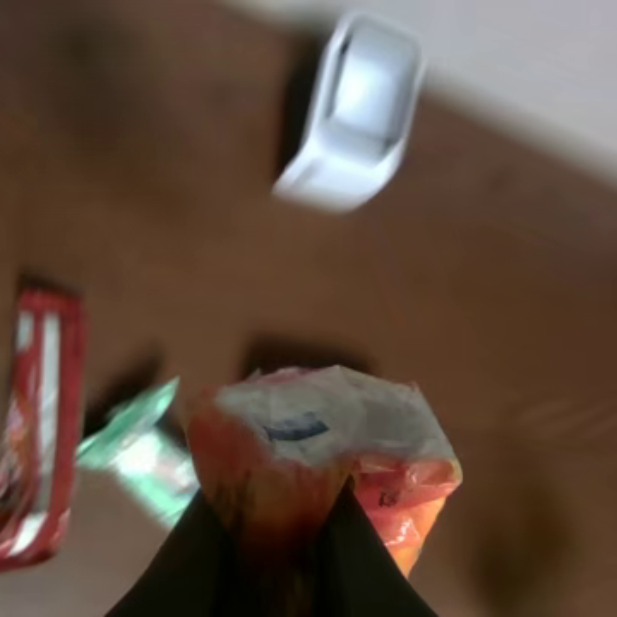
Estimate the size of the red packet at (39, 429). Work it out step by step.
Real size ≈ 17.1 cm
Endpoints: (20, 566), (60, 293)
Size in pixels = sqrt((60 - 20)^2 + (566 - 293)^2) = 276 px
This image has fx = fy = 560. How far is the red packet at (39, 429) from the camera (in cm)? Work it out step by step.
Depth = focal length * real size / size in pixels = 560 * 17.1 / 276 = 34.7 cm
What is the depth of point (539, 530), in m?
0.59
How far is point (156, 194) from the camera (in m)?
0.43
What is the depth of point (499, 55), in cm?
53.4
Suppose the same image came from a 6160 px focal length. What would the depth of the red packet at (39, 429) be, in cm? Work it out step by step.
Depth = focal length * real size / size in pixels = 6160 * 17.1 / 276 = 381.7 cm
